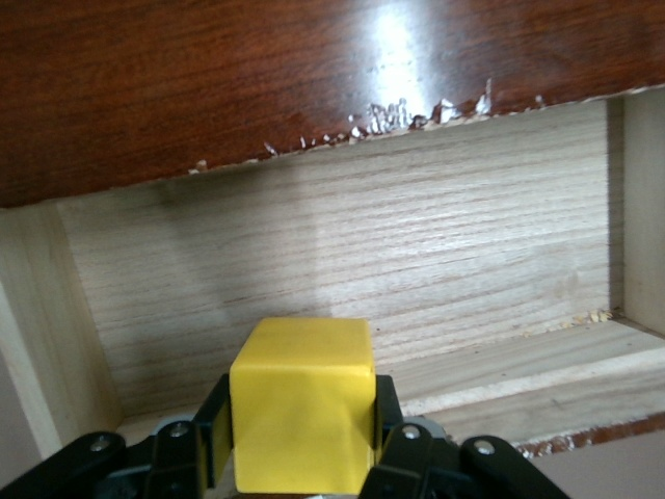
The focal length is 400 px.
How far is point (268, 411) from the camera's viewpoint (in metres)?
0.134

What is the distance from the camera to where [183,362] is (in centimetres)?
22.1

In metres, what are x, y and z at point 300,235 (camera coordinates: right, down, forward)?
(-0.018, -0.008, 0.215)

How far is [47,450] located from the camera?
0.173 metres

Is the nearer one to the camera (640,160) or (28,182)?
(28,182)

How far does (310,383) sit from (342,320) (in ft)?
0.153

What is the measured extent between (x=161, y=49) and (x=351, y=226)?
0.124 m

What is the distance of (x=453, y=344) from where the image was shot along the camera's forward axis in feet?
0.775

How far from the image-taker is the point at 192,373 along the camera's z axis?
0.732 ft

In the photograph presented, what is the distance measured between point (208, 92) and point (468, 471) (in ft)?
0.429

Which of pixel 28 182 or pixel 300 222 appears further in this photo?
pixel 300 222

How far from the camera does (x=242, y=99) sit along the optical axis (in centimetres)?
12.4

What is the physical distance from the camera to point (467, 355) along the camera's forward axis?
0.759 feet

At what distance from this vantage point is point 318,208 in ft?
0.701

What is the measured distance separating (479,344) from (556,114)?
0.136 meters

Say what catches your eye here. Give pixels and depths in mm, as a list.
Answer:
- block (302,403): 134 mm

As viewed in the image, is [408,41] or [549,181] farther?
[549,181]

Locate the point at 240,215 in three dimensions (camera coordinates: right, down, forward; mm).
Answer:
(-49, -18, 210)
